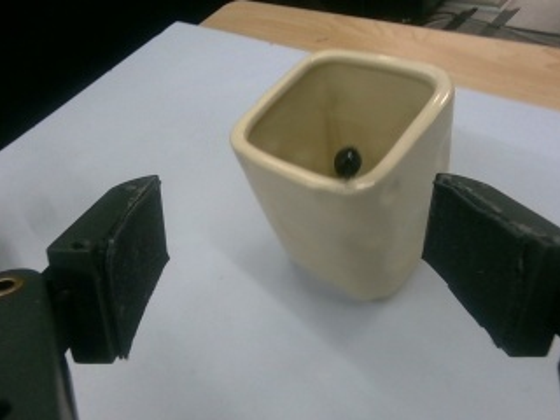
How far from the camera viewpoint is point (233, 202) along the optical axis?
0.994 ft

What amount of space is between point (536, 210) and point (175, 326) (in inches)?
9.34

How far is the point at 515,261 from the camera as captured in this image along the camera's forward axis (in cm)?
7.6

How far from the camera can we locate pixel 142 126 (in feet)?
1.330

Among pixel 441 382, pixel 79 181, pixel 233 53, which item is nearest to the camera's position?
pixel 441 382

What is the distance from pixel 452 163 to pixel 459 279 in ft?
0.652

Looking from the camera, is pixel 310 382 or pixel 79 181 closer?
pixel 310 382

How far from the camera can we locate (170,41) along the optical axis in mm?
508

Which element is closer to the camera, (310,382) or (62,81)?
(310,382)

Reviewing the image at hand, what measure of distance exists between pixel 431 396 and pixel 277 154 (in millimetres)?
146

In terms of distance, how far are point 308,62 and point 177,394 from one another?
202mm

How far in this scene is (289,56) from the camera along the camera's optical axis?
1.337 feet

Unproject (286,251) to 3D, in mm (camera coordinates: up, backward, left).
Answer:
(-26, -241, -4)

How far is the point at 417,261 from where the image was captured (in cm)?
22.1

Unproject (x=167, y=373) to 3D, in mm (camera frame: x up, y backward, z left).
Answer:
(-101, -231, 70)

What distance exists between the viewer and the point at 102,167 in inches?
15.02

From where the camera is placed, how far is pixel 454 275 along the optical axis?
0.314ft
